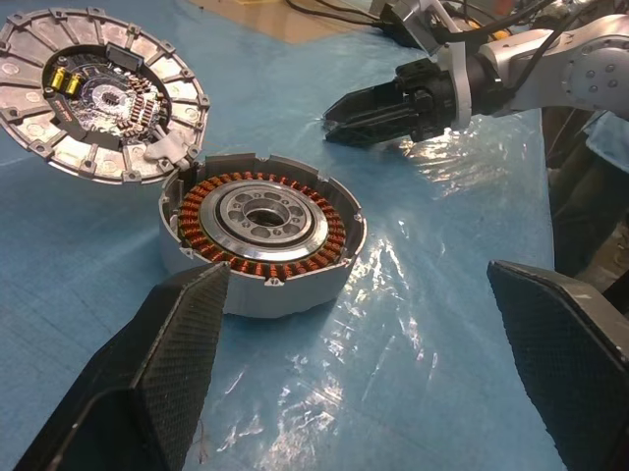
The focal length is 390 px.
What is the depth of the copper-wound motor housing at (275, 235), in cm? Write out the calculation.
True size ≈ 9.4 cm
Edge pixels: (160, 235), (365, 235)
Size in the image = 365 - 160 = 205 px
Distance = focal length * true size / size in the image = 390 * 9.4 / 205 = 17.9 cm
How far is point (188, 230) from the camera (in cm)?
17.0
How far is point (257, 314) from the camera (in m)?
0.17
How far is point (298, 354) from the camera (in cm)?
17.2
